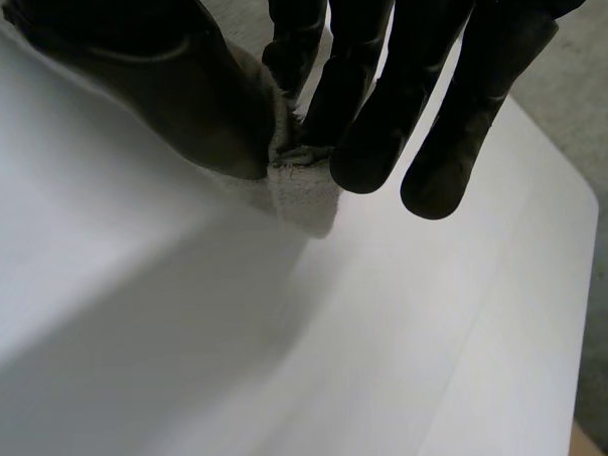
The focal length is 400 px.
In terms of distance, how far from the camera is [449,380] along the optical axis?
295 mm

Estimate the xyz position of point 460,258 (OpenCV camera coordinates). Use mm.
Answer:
(143, 28, 362)

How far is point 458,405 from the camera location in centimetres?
29.2

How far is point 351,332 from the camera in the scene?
26.3cm

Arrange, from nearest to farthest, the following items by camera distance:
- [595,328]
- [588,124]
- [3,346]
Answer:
[3,346]
[588,124]
[595,328]

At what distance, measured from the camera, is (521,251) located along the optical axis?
0.430 m

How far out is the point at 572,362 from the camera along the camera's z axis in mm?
402

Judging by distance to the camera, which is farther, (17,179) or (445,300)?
(445,300)

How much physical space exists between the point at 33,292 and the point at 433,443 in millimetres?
255

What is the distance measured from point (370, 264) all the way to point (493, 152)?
316 millimetres

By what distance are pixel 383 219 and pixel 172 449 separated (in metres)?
0.218

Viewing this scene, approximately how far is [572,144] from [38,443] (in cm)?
78.2

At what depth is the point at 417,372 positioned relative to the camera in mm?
281

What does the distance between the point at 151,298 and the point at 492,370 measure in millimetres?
276

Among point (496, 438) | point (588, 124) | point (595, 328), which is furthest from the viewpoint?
point (595, 328)

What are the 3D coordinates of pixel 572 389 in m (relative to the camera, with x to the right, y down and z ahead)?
(0.262, 0.157, 0.385)

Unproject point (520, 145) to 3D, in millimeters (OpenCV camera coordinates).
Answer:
(322, -123, 582)

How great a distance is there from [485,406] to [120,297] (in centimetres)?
27.7

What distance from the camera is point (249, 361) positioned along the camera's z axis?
21.9 centimetres

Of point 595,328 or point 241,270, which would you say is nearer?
point 241,270

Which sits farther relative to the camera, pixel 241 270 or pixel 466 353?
pixel 466 353

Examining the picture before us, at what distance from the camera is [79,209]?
0.201 metres

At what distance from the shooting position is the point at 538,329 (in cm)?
38.7
